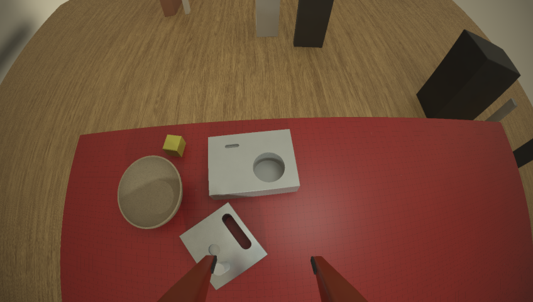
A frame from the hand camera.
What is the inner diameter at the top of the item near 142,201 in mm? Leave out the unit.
94
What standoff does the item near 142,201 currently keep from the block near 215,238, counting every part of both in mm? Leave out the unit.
22
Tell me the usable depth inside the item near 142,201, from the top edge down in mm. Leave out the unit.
34
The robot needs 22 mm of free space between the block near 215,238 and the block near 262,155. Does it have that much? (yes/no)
no
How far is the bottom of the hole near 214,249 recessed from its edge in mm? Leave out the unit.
6
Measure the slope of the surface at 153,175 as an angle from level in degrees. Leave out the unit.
43
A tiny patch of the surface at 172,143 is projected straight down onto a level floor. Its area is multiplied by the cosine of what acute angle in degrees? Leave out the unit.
0
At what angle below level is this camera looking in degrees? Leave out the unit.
65
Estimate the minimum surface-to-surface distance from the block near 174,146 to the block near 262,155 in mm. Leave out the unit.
43
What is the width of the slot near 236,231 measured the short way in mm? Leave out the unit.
13
